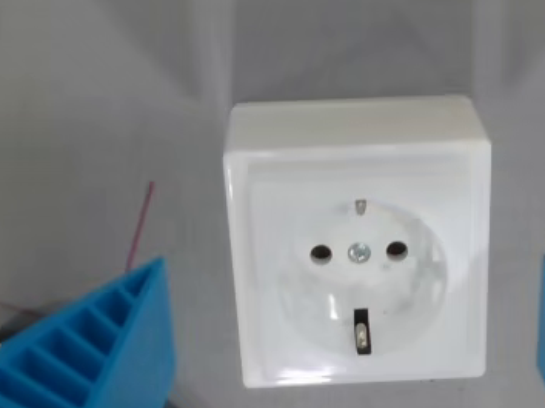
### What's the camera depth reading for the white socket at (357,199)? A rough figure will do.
~21 cm

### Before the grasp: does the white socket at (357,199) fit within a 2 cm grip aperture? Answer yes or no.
no

